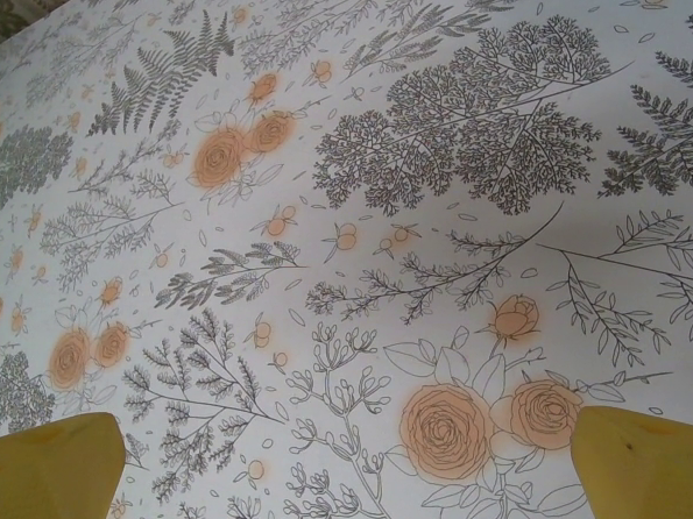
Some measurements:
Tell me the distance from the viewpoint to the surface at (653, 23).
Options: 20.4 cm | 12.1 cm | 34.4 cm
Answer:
20.4 cm
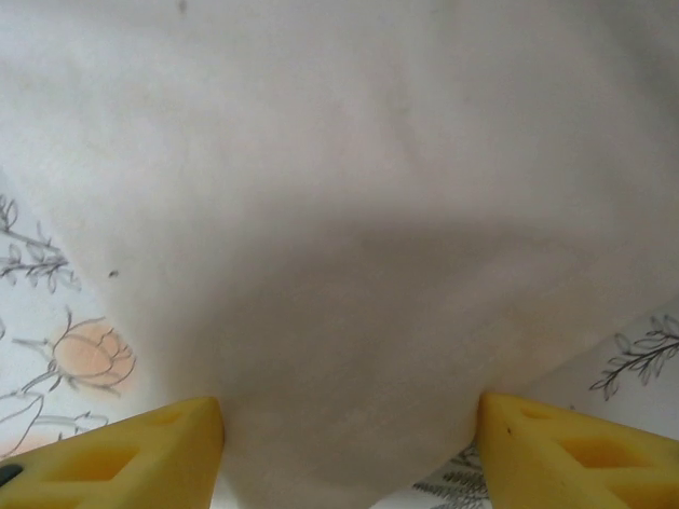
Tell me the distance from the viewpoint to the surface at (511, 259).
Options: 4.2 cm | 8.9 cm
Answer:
8.9 cm
